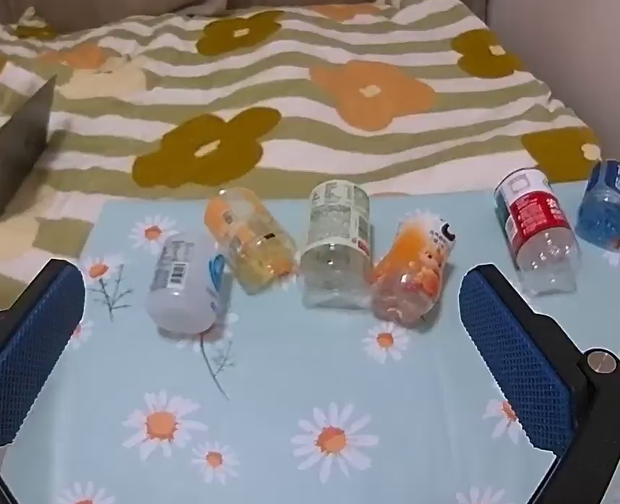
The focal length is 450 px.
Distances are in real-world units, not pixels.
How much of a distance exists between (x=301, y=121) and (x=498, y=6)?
1.017 meters

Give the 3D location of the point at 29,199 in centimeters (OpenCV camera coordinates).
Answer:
(-56.4, -7.7, 77.0)

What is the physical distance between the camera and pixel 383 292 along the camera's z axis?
14.79 inches

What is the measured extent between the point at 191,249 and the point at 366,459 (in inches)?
8.98

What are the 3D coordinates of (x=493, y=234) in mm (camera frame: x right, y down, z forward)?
(201, -10, 461)

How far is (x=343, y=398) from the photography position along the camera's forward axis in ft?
1.162

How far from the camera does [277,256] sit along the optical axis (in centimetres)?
41.0

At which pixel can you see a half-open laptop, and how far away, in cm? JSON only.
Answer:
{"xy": [3, 165], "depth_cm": 67.4}

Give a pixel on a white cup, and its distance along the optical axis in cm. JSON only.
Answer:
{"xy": [182, 288], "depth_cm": 35.4}

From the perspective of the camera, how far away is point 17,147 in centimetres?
71.5

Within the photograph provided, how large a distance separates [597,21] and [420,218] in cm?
92.6

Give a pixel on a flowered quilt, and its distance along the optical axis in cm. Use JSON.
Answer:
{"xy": [278, 100], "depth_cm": 89.9}

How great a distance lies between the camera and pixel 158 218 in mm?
480

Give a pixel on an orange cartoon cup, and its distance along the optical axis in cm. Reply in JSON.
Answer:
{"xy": [412, 274], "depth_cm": 36.3}

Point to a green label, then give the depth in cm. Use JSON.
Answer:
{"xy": [336, 245], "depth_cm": 38.2}

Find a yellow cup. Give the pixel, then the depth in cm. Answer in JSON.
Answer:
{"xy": [251, 238], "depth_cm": 39.0}

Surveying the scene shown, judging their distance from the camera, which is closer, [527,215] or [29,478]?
[29,478]

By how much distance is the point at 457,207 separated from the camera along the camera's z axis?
1.606 ft

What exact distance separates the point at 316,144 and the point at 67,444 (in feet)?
2.182

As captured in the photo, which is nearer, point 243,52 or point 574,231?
point 574,231

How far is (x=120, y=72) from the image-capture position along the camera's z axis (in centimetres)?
103.0

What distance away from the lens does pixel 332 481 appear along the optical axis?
307 millimetres
